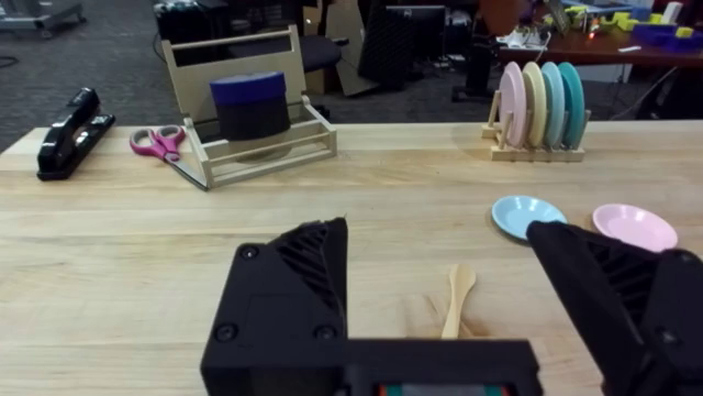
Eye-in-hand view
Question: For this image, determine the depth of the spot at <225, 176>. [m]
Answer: ~0.519 m

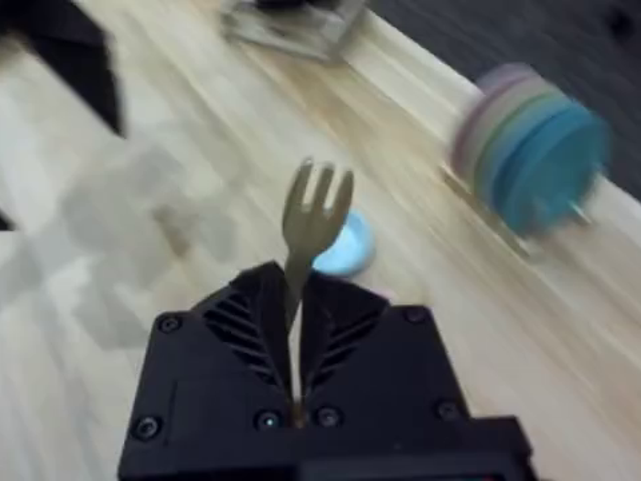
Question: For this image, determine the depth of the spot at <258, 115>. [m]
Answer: ~0.609 m

